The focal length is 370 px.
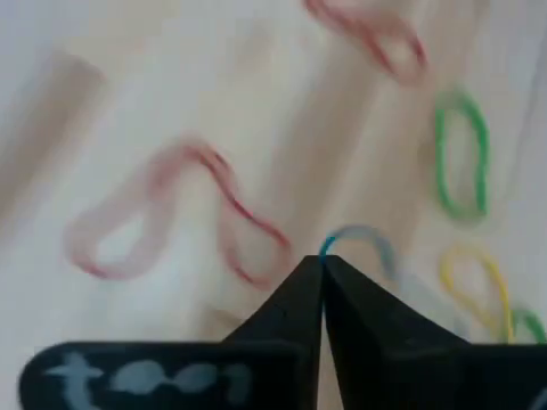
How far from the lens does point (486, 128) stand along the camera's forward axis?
21.3 cm

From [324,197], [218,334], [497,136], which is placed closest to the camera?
[218,334]

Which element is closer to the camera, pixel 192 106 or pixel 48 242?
pixel 48 242

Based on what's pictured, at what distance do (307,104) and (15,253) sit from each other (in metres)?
0.159

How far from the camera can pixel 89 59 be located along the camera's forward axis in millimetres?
199

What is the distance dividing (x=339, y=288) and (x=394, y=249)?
0.114 meters

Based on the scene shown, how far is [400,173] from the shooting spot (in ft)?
0.653

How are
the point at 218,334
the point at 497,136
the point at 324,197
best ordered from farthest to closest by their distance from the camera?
the point at 497,136 → the point at 324,197 → the point at 218,334

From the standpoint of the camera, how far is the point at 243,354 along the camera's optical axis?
1.38 inches

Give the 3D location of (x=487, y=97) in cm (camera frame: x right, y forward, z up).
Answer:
(13.1, 21.9, 6.6)

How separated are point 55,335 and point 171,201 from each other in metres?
0.076

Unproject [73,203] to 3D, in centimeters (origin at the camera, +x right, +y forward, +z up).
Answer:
(-9.4, 17.8, 0.1)

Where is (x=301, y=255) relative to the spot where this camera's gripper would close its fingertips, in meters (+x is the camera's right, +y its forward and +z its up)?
(-0.002, 0.073, -0.005)

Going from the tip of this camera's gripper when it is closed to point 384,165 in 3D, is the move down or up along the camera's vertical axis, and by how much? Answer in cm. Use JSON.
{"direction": "up", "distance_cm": 4.2}

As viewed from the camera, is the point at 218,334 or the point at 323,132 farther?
the point at 323,132

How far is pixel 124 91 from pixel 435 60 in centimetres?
18.2

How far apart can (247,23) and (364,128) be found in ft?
0.299

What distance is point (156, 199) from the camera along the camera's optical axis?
18.2 cm

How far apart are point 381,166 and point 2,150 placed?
189mm

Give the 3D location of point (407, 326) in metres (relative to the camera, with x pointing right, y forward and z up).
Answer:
(0.023, 0.063, -0.021)

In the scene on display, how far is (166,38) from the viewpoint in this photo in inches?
8.17

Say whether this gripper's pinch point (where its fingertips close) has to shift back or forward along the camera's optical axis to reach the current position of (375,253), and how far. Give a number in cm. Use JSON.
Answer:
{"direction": "forward", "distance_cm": 7.7}

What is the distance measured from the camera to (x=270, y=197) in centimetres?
18.8

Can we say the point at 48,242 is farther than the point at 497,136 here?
No

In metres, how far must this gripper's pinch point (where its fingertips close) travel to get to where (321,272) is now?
0.018

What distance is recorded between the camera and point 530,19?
0.787 feet

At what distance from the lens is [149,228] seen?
178mm
